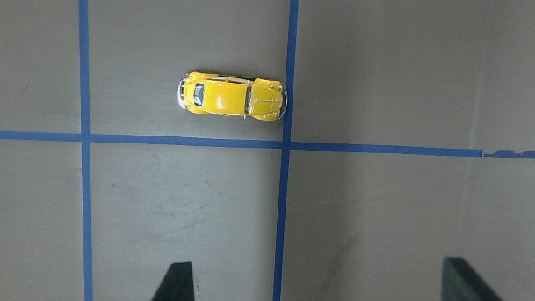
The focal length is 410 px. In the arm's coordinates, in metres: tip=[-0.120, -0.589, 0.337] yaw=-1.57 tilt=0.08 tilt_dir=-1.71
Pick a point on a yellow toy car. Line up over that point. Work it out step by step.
Yellow toy car: at (204, 93)
Going straight down, the gripper lands at: (273, 135)
Offset right in the image ≈ -0.078 m
Offset up in the image ≈ 0.056 m
Image right, in the arm's axes = (cos(yaw), sin(yaw)) = (cos(-1.57), sin(-1.57)) = (0.001, -1.000)
Image up, in the arm's axes = (-sin(yaw), cos(yaw)) = (1.000, 0.001)
Move = offset right × image right + offset up × image up = -0.078 × (0.001, -1.000) + 0.056 × (1.000, 0.001) = (0.056, 0.078) m
New position = tip + move = (-0.120, -0.589) + (0.056, 0.078) = (-0.064, -0.511) m
Length of the move = √(0.056² + 0.078²) = 0.096 m
Lined up already (within 0.02 m)? 0.096 ≥ 0.02, so no
